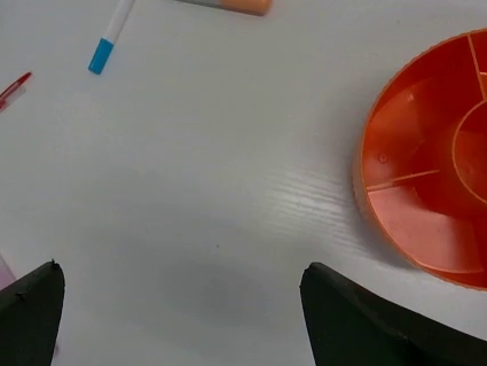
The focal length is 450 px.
Query: I want a half-size crop that includes the orange bowl seen at (450,177). Which half do I discard, left or right?
Result: left
Query: To push the orange bowl seen at (450,177) off the nearer of the photo's left and right edges, which side of it do I poke, left or right?
Result: left
